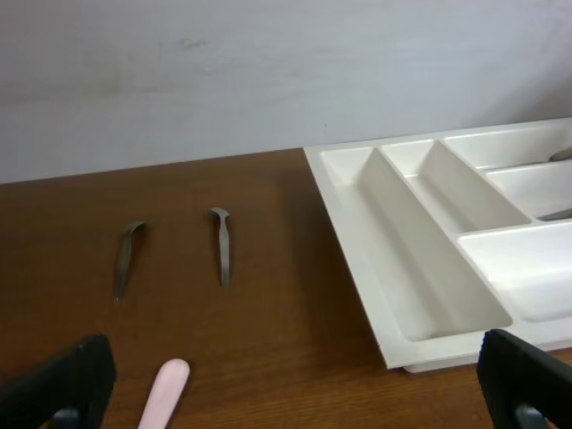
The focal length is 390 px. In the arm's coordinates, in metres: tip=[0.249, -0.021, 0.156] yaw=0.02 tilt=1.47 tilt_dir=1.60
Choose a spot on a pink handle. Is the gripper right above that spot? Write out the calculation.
Pink handle: pixel (169, 383)
Going straight down, the gripper lands: below the picture
Gap right in the picture: about -0.101 m
Gap up in the picture: about 0.104 m
Picture right, in the arm's axes = (cos(yaw), sin(yaw)) = (cos(0.02), sin(0.02)) = (1.000, 0.020)
Picture up, in the arm's axes = (-sin(yaw), cos(yaw)) = (-0.020, 1.000)
Move = gap right * picture right + gap up * picture up = -0.101 * (1.000, 0.020) + 0.104 * (-0.020, 1.000) = (-0.103, 0.102) m
New position = tip + move = (0.249, -0.021) + (-0.103, 0.102) = (0.146, 0.081) m
Length of the move = sqrt((-0.103)^2 + 0.102^2) = 0.145 m
Lined up (within 0.02 m)? 0.145 >= 0.02, so no
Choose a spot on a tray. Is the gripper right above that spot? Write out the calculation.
Tray: pixel (466, 268)
Going straight down, the gripper lands: below the picture
Gap right in the picture: about 0.122 m
Gap up in the picture: about 0.170 m
Picture right, in the arm's axes = (cos(yaw), sin(yaw)) = (cos(0.02), sin(0.02)) = (1.000, 0.020)
Picture up, in the arm's axes = (-sin(yaw), cos(yaw)) = (-0.020, 1.000)
Move = gap right * picture right + gap up * picture up = 0.122 * (1.000, 0.020) + 0.170 * (-0.020, 1.000) = (0.119, 0.172) m
New position = tip + move = (0.249, -0.021) + (0.119, 0.172) = (0.368, 0.151) m
Length of the move = sqrt(0.119^2 + 0.172^2) = 0.209 m
Lined up (within 0.02 m)? 0.209 >= 0.02, so no
